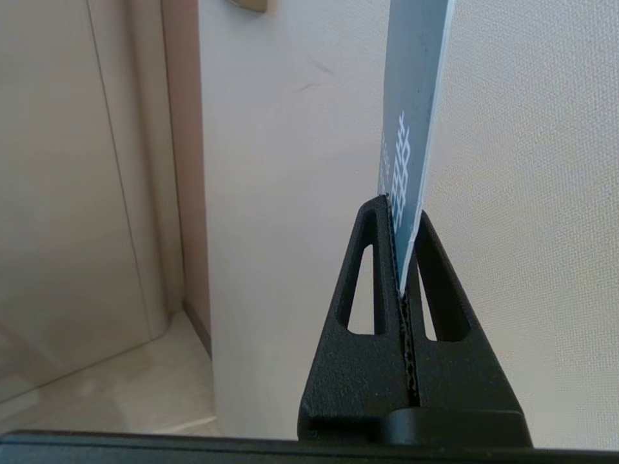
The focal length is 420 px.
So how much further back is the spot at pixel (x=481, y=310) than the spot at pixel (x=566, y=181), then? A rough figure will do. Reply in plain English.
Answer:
The spot at pixel (x=481, y=310) is farther by 61 mm.
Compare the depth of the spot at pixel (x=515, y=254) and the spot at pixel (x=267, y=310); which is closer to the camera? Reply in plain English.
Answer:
It's the spot at pixel (x=515, y=254).
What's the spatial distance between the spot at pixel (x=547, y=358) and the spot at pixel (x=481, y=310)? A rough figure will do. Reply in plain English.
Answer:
They're about 44 mm apart.
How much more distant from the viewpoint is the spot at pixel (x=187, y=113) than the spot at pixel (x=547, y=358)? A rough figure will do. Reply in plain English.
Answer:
492 mm farther.
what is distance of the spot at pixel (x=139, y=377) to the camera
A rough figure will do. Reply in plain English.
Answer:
Close to 933 mm.
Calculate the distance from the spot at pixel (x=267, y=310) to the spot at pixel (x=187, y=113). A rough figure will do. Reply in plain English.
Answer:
About 388 mm, straight-line.
